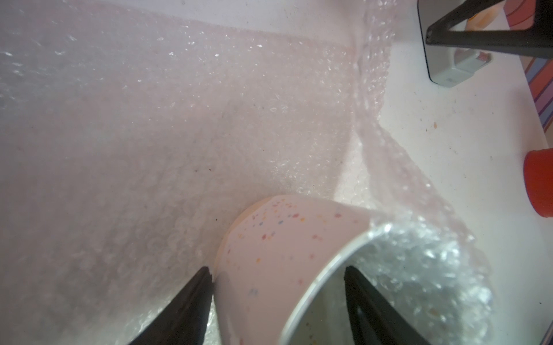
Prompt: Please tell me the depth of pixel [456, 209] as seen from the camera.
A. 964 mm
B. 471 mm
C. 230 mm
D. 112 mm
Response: C. 230 mm

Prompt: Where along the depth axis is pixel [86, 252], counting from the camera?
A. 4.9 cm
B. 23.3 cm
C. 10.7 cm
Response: C. 10.7 cm

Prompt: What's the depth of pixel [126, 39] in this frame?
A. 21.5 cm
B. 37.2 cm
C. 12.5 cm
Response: C. 12.5 cm

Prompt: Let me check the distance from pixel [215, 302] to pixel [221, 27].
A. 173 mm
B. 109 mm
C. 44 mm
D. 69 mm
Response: A. 173 mm

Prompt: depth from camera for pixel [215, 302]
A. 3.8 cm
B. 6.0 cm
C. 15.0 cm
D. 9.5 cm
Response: D. 9.5 cm

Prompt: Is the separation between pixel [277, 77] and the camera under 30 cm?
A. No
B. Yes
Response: B. Yes

